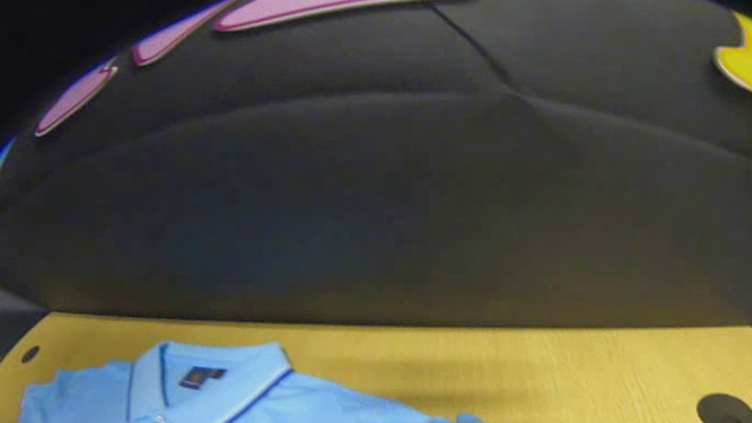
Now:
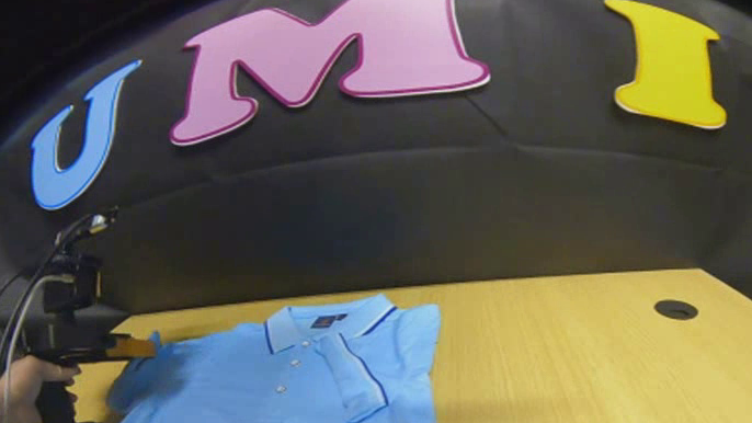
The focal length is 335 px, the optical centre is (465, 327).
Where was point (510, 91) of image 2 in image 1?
[522, 9]
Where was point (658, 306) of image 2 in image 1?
[703, 405]
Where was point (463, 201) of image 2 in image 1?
[407, 192]
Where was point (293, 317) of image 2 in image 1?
[163, 362]
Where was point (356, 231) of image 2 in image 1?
[241, 239]
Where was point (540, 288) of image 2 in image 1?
[529, 357]
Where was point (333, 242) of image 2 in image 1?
[217, 254]
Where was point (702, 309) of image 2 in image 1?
out of view
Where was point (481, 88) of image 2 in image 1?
out of view
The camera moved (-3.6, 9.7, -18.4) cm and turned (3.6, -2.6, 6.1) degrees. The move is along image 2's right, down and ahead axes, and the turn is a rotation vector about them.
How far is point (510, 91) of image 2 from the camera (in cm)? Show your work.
Same point in image 1: (522, 9)
Lens distortion: too large to triangulate
Depth ≈ 27.3 cm
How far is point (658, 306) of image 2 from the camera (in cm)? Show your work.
Same point in image 1: (703, 405)
Lens distortion: too large to triangulate
Depth ≈ 36.6 cm
